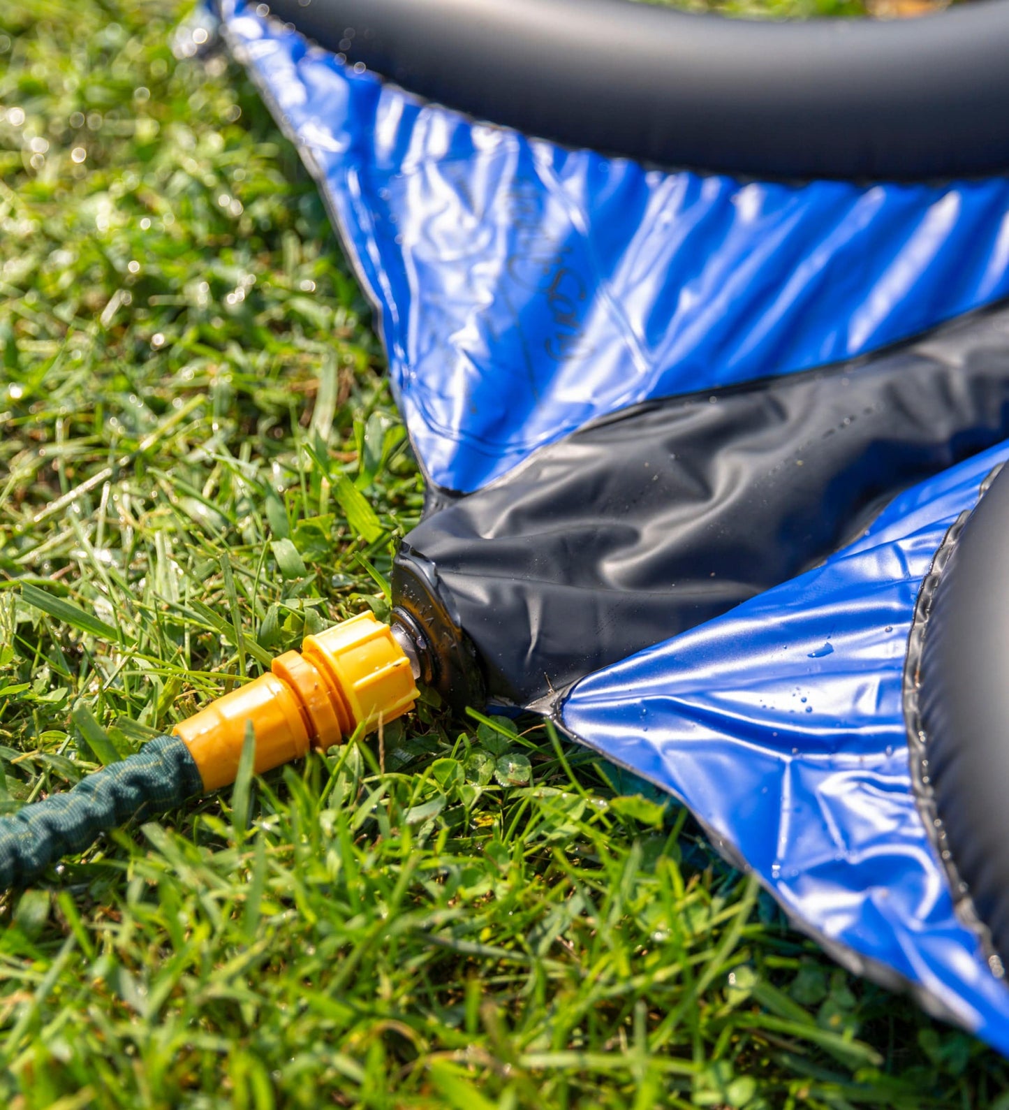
Question: i need the depth for the yellow hose connector at column 304, row 702
(a) 224 millimeters
(b) 874 millimeters
(c) 1725 millimeters
(d) 443 millimeters
Answer: (d)

Question: Can the hand, opened 10 millimeters, get around the yellow hose connector at column 304, row 702?
(a) No
(b) Yes
Answer: (a)

Question: The yellow hose connector at column 304, row 702: how long?
(a) 68 millimeters
(b) 163 millimeters
(c) 44 millimeters
(d) 105 millimeters
Answer: (a)

